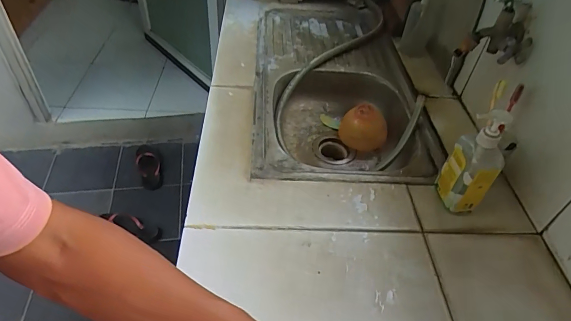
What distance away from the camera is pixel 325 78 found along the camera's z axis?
1.011m

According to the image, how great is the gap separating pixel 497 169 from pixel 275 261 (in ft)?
1.228

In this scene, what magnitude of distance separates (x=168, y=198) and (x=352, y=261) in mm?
1345

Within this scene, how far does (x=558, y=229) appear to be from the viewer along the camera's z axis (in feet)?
2.057

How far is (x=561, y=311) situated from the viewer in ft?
1.835

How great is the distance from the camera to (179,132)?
6.154 feet

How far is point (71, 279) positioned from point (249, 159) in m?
0.425

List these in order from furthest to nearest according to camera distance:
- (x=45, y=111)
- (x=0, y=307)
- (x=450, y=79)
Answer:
(x=45, y=111), (x=0, y=307), (x=450, y=79)

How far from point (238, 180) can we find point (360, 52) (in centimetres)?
54.9

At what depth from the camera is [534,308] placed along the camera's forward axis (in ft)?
1.813

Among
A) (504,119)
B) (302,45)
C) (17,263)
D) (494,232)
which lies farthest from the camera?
(302,45)

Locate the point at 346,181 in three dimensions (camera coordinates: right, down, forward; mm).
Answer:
(114, 39, 713)

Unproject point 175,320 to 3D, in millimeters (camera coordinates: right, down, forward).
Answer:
(-95, 138, 330)

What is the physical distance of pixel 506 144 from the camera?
2.197 ft

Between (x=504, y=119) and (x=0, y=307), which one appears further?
(x=0, y=307)

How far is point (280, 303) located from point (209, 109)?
0.452 meters

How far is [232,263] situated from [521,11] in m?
0.685

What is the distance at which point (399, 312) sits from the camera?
1.790ft

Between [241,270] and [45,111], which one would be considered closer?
[241,270]

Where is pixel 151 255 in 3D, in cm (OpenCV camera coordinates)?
(-12.5, 8.9, 35.7)

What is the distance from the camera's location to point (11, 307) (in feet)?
4.798

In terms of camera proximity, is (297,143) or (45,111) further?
(45,111)

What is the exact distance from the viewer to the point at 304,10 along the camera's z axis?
1227 millimetres
